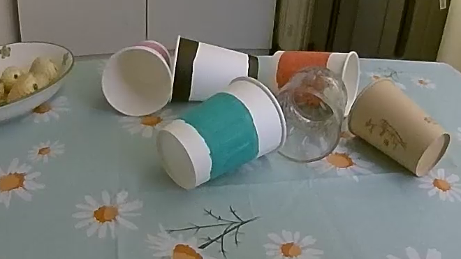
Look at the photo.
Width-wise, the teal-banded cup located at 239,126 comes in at 2.4 in.
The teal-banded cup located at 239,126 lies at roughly 13.5 in from the camera.
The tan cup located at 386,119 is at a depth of 15.5 in.
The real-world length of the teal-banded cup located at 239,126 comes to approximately 4.2 in.
